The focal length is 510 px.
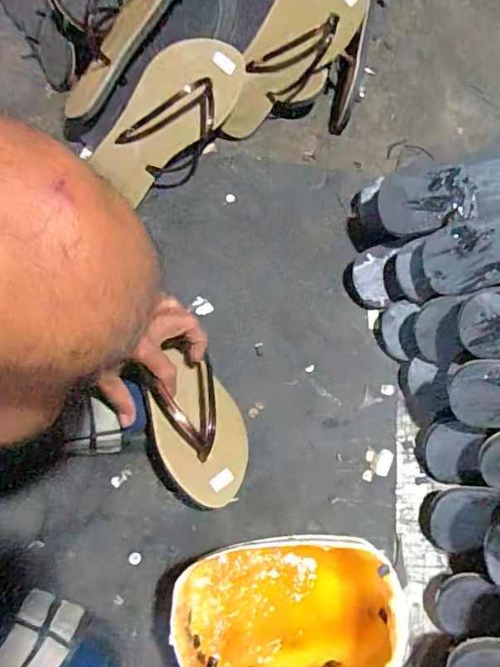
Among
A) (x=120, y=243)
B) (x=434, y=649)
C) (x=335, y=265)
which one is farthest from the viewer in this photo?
(x=335, y=265)

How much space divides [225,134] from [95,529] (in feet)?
1.700

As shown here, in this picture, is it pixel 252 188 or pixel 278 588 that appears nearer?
pixel 278 588

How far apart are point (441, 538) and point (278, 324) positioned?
30.2 centimetres

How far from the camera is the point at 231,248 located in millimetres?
658

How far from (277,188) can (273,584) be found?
1.602 feet

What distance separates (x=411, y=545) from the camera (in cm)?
52.5

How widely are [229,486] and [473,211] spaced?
0.389 metres

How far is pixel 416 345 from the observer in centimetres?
56.1

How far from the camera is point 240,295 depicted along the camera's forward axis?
62.8cm

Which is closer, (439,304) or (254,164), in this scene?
(439,304)

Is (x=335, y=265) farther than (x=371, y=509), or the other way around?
(x=335, y=265)

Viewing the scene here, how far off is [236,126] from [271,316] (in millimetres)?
271

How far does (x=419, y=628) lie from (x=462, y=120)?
2.372 ft

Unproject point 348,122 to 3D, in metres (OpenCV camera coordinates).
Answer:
(0.142, -0.295, 0.724)

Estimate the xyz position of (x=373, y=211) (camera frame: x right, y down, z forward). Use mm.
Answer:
(154, -148, 620)

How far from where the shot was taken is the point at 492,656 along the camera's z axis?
0.410 m

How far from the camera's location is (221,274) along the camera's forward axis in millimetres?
638

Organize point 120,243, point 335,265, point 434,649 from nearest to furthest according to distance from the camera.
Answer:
1. point 120,243
2. point 434,649
3. point 335,265

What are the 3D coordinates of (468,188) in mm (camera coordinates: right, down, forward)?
(235, -154, 534)

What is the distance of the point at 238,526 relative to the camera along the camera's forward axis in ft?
1.771

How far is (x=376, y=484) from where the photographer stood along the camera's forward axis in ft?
1.772

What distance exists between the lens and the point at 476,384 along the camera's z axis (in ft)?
1.575
